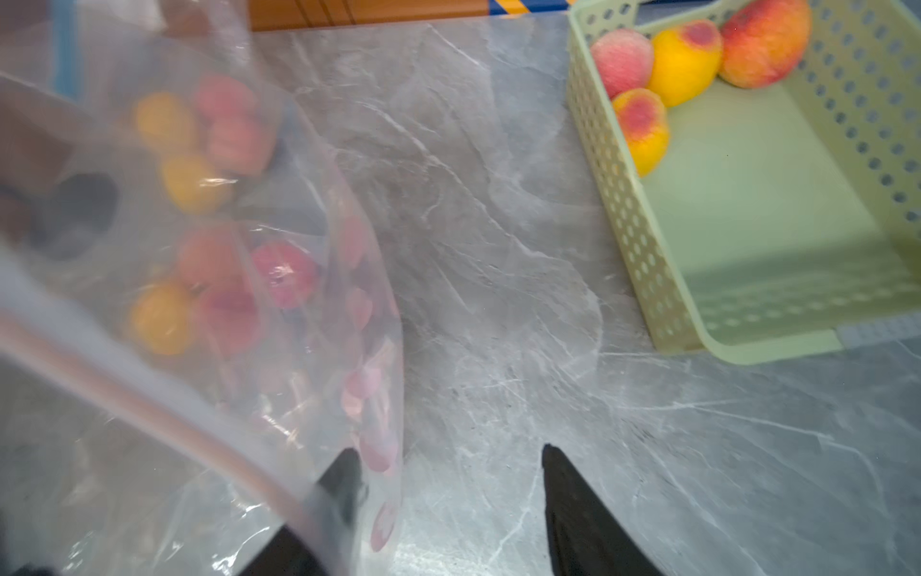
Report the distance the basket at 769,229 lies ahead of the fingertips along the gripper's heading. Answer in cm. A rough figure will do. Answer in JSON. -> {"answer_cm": 20}
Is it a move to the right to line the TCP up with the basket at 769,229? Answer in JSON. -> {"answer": true}
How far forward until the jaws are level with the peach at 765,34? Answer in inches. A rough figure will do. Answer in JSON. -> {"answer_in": 11}
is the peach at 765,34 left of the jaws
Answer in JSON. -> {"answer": false}
